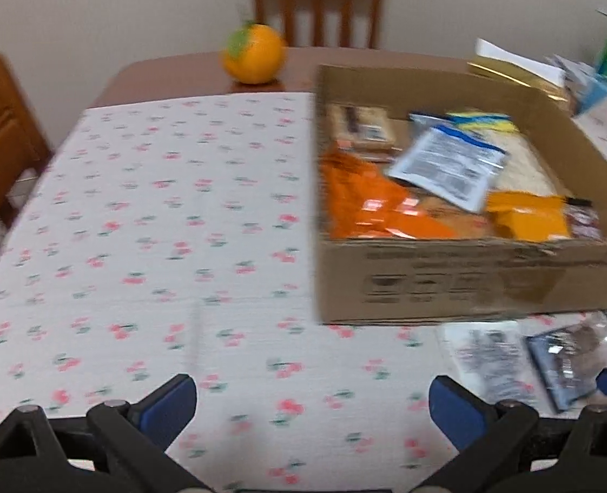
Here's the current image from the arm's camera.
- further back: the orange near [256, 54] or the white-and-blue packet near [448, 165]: the orange
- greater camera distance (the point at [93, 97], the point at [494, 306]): the point at [93, 97]
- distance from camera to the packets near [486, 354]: 9 inches
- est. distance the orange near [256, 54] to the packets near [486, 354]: 16 inches
